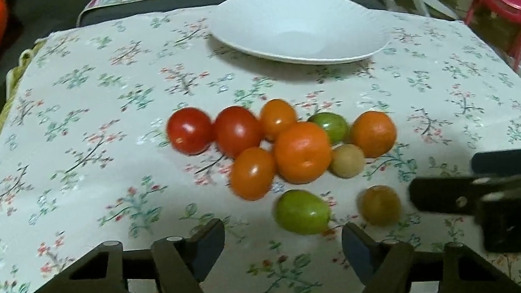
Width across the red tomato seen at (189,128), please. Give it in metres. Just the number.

0.034

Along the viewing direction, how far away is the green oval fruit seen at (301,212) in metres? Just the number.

0.174

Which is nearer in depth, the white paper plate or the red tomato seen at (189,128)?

red tomato

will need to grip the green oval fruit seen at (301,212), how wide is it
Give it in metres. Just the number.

0.035

